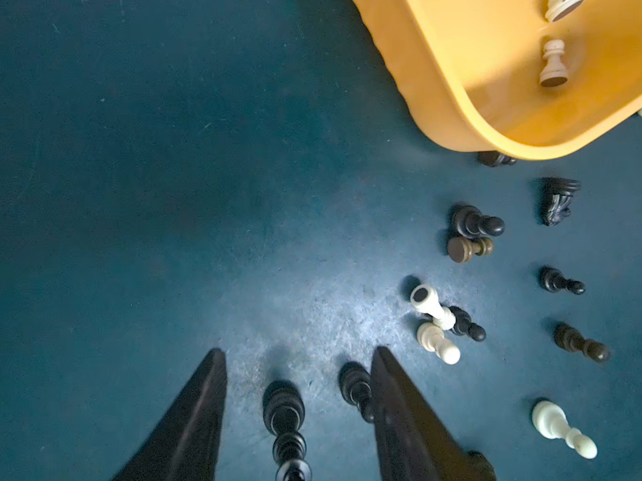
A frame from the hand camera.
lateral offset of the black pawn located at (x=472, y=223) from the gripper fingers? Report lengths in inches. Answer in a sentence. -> To line the gripper up with the black pawn located at (x=472, y=223), it needs to move 4.4in right.
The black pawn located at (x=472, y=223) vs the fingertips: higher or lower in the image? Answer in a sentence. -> The black pawn located at (x=472, y=223) is higher in the image.
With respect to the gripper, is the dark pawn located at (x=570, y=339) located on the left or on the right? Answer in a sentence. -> Aligning the TCP with the dark pawn located at (x=570, y=339) requires a shift to the right.
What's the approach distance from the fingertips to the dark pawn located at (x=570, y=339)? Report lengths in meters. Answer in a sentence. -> Projected onto the approach axis, the distance from the fingertips to the dark pawn located at (x=570, y=339) comes to 0.086m.
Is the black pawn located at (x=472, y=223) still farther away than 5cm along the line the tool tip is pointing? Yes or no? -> Yes.
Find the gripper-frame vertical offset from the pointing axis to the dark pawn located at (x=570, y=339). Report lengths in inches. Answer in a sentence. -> For the arm to point straight at the dark pawn located at (x=570, y=339), its up/down shift in the gripper's frame is 3.6in down.
